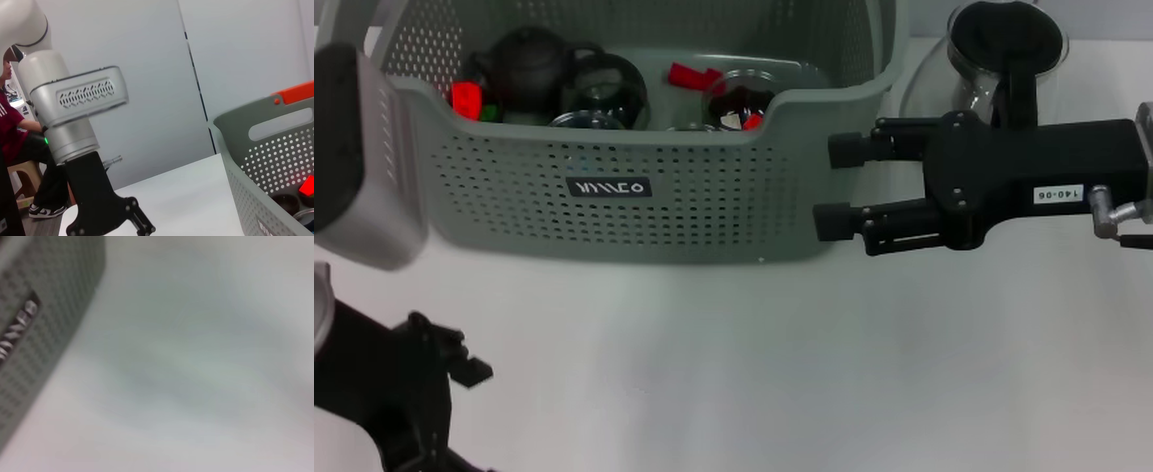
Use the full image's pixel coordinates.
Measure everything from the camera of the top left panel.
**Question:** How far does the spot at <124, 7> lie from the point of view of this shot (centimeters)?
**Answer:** about 76.8cm

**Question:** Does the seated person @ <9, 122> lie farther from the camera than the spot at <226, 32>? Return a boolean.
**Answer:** true

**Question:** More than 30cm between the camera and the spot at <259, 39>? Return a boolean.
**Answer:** true

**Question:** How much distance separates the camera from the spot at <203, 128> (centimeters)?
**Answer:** about 86.8cm

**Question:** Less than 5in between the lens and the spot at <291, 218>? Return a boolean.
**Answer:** false

